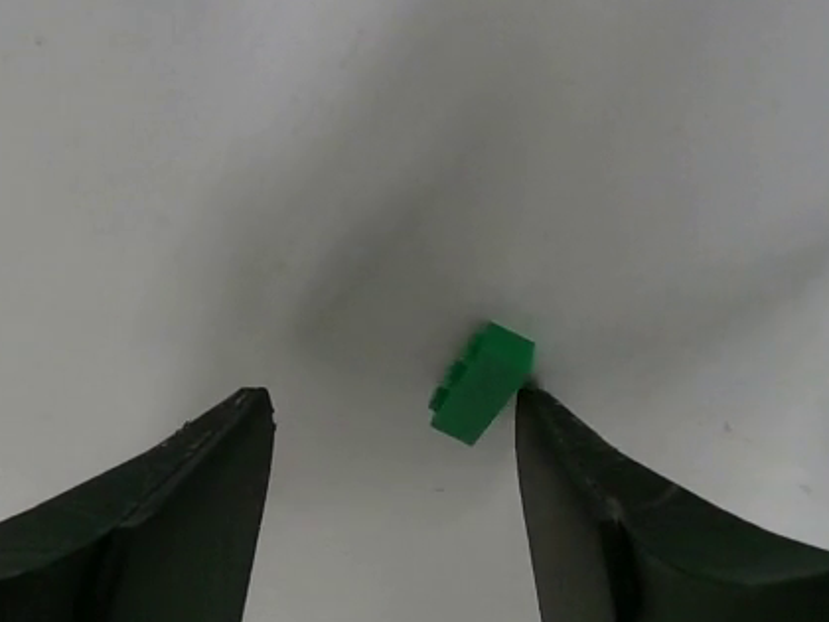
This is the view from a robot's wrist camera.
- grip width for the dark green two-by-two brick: 1.2 cm.
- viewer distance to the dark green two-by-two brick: 13.9 cm.
